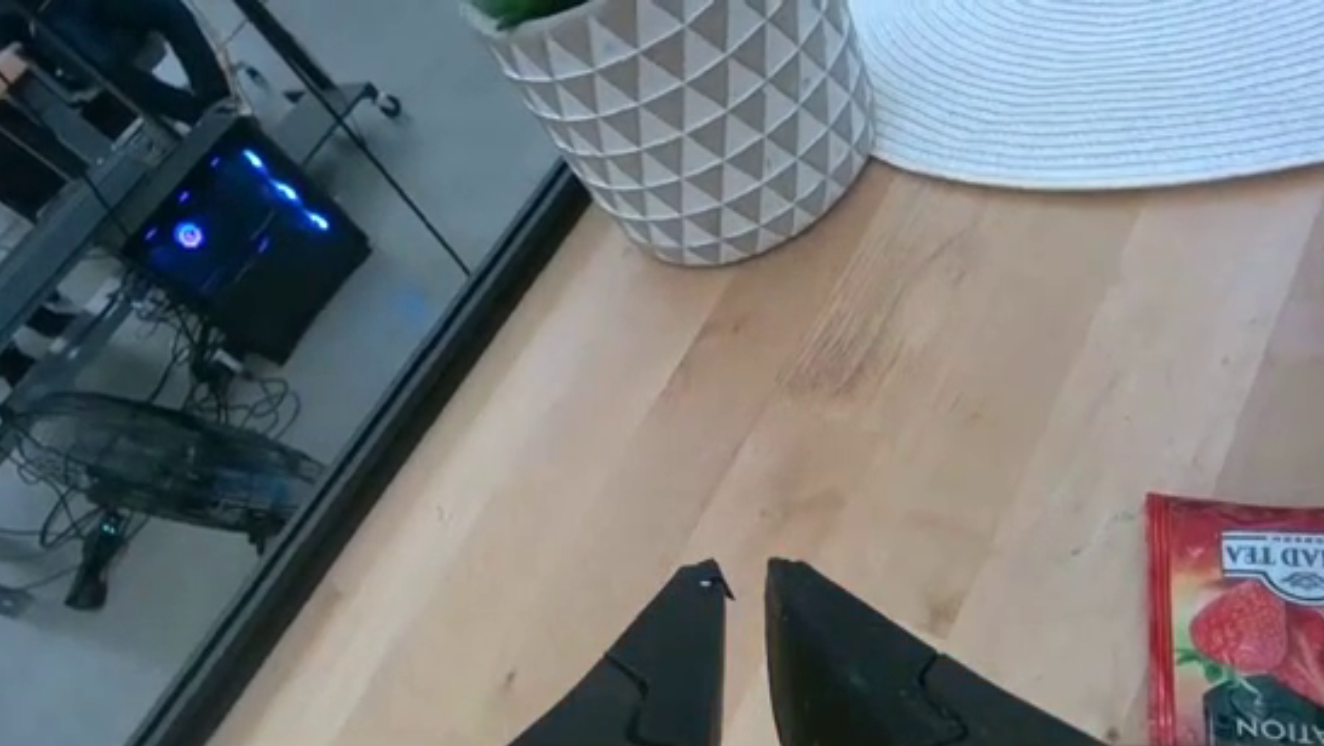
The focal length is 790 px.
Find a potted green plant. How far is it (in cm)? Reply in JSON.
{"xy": [695, 98], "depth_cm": 27.2}
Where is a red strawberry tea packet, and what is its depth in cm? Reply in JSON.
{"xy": [1288, 584], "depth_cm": 18.6}
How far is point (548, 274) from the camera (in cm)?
39.9
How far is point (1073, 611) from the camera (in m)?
0.211
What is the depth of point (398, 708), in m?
0.295
